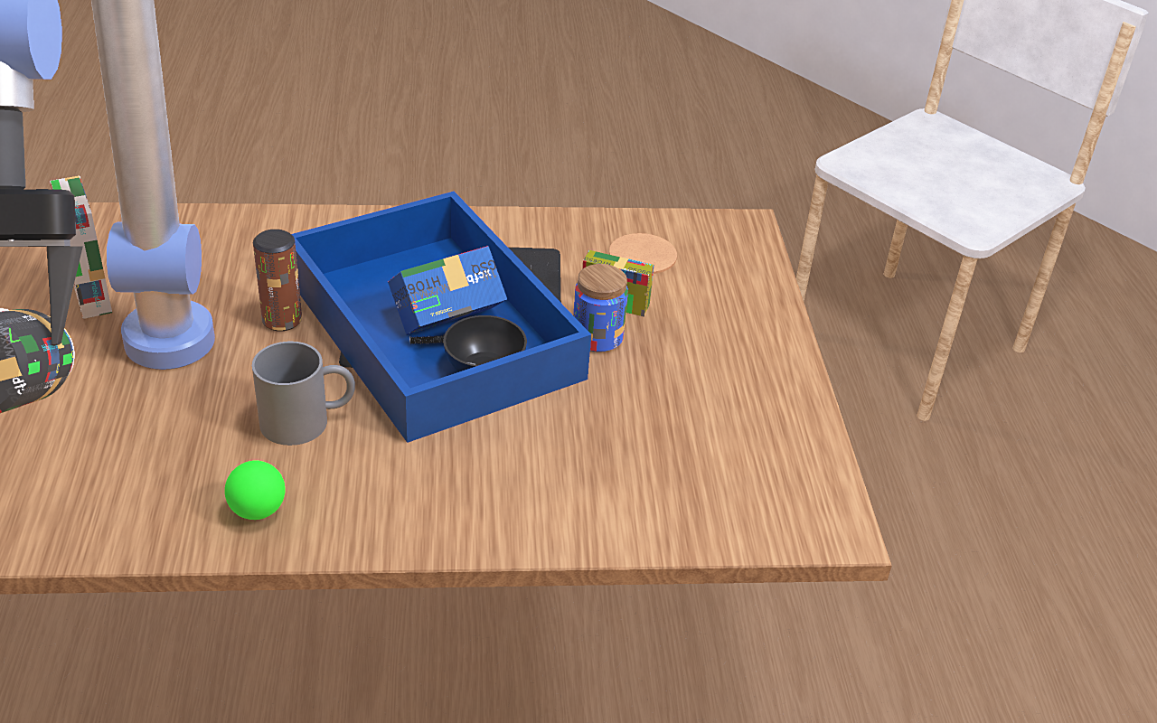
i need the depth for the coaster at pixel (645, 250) 1.97 metres.
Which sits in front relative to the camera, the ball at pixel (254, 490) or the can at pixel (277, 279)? The ball.
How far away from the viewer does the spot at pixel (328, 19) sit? 4.27 metres.
